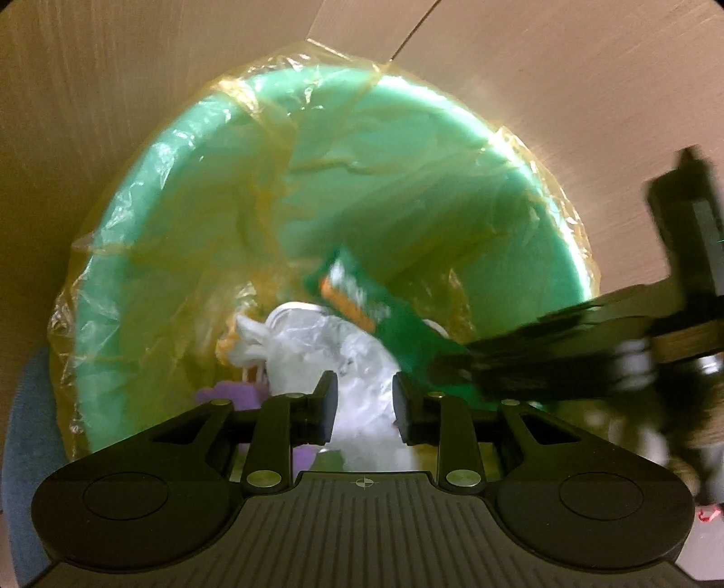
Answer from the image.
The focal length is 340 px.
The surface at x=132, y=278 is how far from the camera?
approx. 106 mm
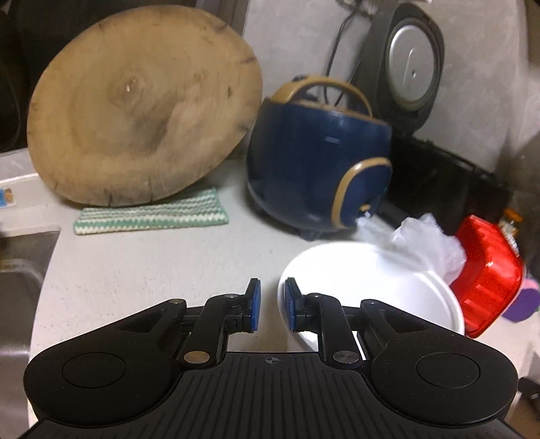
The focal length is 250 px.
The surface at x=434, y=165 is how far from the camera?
approx. 342 mm
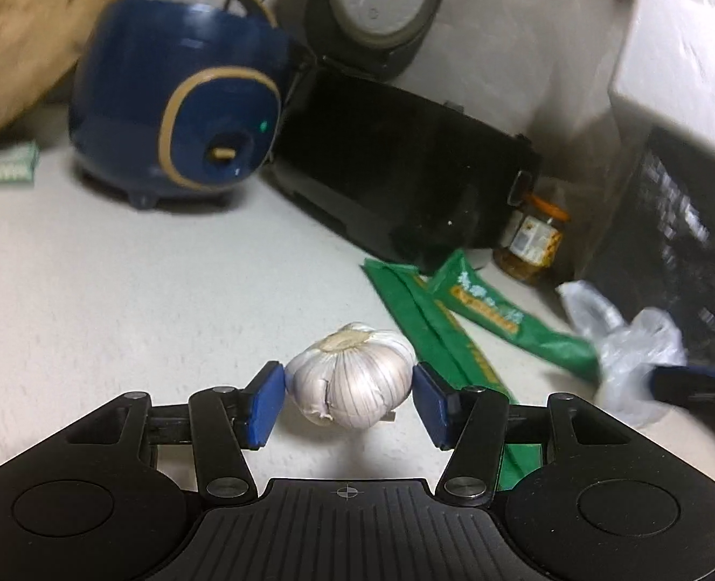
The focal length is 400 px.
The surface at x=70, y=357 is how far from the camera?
approx. 158 mm
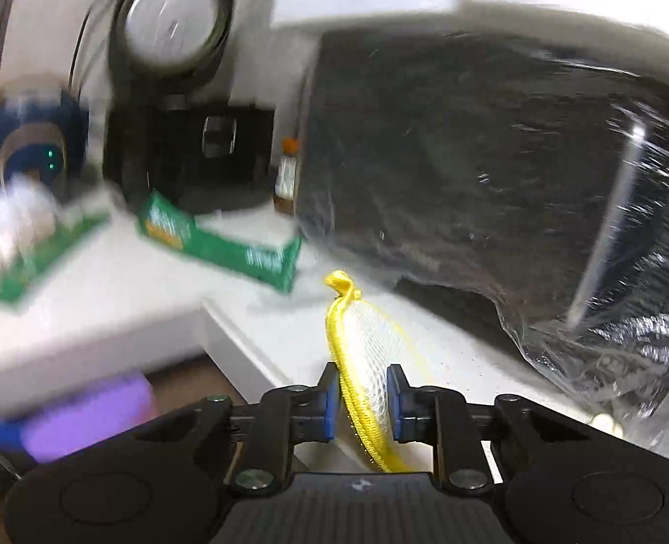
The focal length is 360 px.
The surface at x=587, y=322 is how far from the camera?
approx. 198 mm
